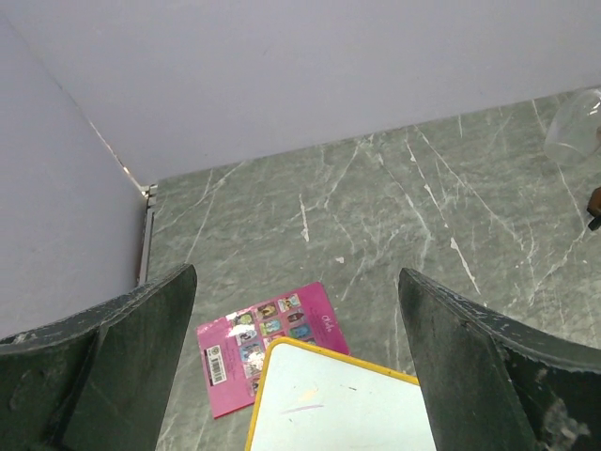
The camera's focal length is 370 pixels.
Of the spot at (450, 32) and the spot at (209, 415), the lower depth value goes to the spot at (209, 415).
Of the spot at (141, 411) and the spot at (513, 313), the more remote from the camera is the spot at (513, 313).
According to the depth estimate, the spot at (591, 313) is four hundred eighty-four millimetres from the camera.
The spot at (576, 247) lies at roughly five hundred forty millimetres from the camera.
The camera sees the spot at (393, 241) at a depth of five hundred ninety-two millimetres.
